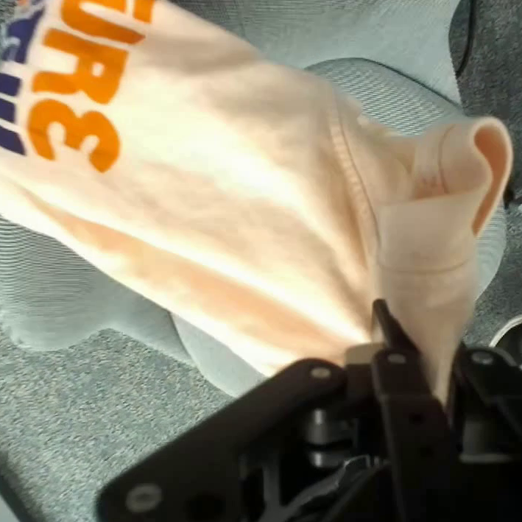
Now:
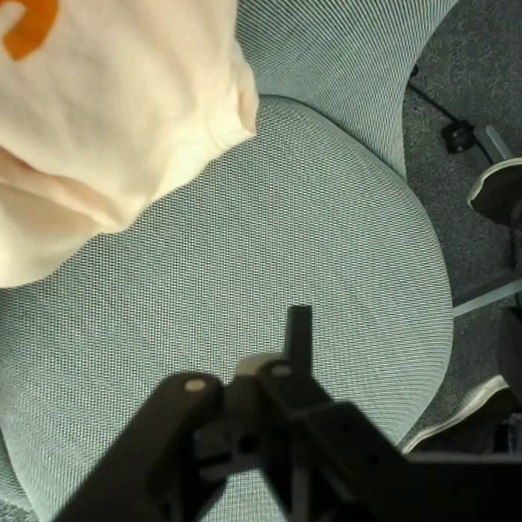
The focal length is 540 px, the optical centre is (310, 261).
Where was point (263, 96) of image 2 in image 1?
[327, 62]
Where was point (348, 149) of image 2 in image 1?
[404, 91]
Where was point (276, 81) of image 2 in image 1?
[336, 50]
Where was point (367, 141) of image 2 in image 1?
[422, 79]
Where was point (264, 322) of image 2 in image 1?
hidden
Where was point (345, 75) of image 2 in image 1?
[391, 40]
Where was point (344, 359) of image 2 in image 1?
hidden
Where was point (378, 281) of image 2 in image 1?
hidden
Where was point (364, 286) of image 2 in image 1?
hidden
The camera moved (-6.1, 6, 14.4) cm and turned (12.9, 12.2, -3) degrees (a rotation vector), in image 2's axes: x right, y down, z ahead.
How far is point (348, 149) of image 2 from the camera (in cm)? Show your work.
In image 1: (404, 91)
Lens distortion: small
Corrected for the turn = (404, 91) rotated by (-12.9, -12.2, 3) degrees = (291, 222)
Shift in y = 222 − 149 = 73 px
Pixels from centre = 222 − 261 = -39 px
Depth = (focal length × move down − pixels from centre × move ahead) ÷ shift = (540 × 6 − (-39) × 14.4) ÷ 73 = (3240 − (-561.6)) ÷ 73 = 3801.6 ÷ 73 = 52.1 cm
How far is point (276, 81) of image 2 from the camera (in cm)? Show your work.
In image 1: (336, 50)
Lens distortion: small
Corrected for the turn = (336, 50) rotated by (-12.9, -12.2, 3) degrees = (229, 178)
Shift in y = 178 − 81 = 97 px
Pixels from centre = 178 − 261 = -83 px
Depth = (focal length × move down − pixels from centre × move ahead) ÷ shift = (540 × 6 − (-83) × 14.4) ÷ 97 = (3240 − (-1195.2)) ÷ 97 = 4435.2 ÷ 97 = 45.7 cm
